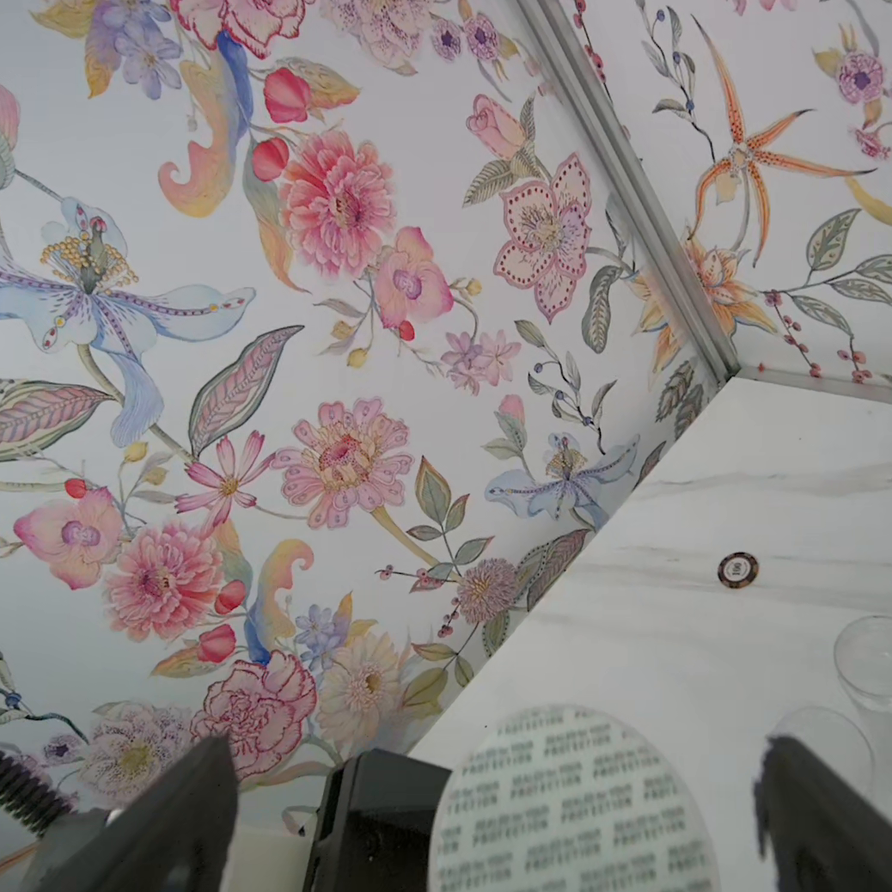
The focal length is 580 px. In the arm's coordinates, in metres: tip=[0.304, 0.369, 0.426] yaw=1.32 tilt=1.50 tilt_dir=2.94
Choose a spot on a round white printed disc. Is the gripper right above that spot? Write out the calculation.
Round white printed disc: pixel (576, 849)
Going straight down, the gripper lands at: (585, 855)
Error right in the picture ≈ -0.001 m
Error up in the picture ≈ 0.002 m
Picture right, in the arm's axes = (cos(yaw), sin(yaw)) = (cos(1.32), sin(1.32)) = (0.248, 0.969)
Picture up, in the arm's axes = (-sin(yaw), cos(yaw)) = (-0.969, 0.248)
Move = error right · picture right + error up · picture up = -0.001 · (0.248, 0.969) + 0.002 · (-0.969, 0.248) = (-0.002, 0.000) m
Goal = tip + move = (0.304, 0.369) + (-0.002, 0.000) = (0.302, 0.369) m
Distance to move = √((-0.002)² + 0.000²) = 0.002 m
Lined up (within 0.02 m)? 0.002 < 0.02, so yes
